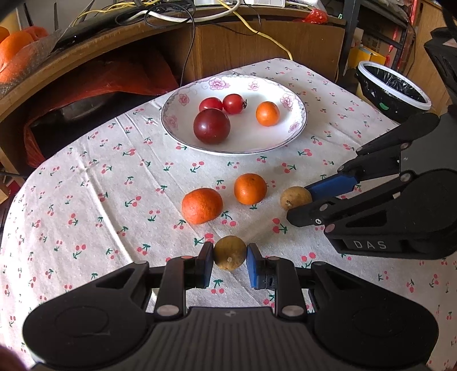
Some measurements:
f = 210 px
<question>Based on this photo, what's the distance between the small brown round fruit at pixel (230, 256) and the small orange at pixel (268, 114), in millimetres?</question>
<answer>180 mm.</answer>
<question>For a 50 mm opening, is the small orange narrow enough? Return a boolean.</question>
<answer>True</answer>
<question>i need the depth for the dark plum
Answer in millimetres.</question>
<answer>217 mm.</answer>
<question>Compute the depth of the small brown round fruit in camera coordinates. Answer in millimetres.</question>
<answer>141 mm.</answer>
